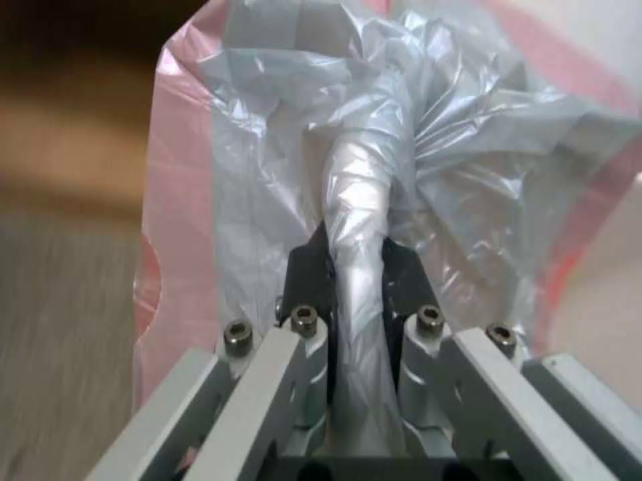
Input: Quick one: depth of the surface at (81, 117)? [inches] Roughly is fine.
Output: The z-distance from the camera to the surface at (81, 117) is 16 inches.
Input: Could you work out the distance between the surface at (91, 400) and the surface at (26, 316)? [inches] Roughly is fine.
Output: The distance of the surface at (91, 400) from the surface at (26, 316) is about 4 inches.
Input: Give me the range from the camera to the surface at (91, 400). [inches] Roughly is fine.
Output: The surface at (91, 400) sits 13 inches from the camera.
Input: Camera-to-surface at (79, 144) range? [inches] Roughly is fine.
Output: The estimated depth of the surface at (79, 144) from the camera is 15 inches.
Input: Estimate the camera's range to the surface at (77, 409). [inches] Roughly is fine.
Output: The camera sees the surface at (77, 409) at a depth of 13 inches.
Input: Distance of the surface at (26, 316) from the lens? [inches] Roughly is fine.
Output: The range from the camera to the surface at (26, 316) is 14 inches.
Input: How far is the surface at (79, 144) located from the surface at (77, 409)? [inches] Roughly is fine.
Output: In the real scene, the surface at (79, 144) and the surface at (77, 409) are separated by 9 inches, point to point.
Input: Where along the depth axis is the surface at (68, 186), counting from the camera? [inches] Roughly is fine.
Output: From the viewpoint of this photo, the surface at (68, 186) is 14 inches away.
